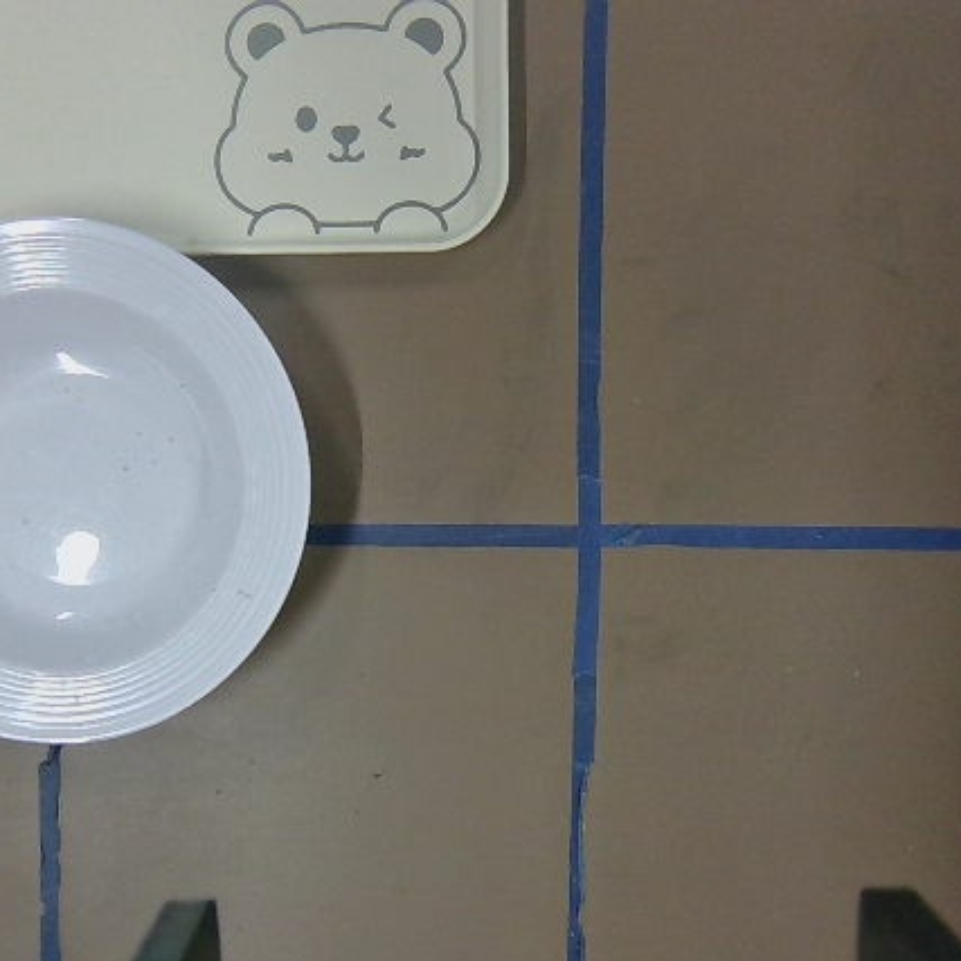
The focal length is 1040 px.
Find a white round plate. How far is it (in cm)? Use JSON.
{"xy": [52, 462], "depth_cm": 46.7}
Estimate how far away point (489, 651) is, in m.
0.47
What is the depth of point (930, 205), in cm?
44.7
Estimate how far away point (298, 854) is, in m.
0.48
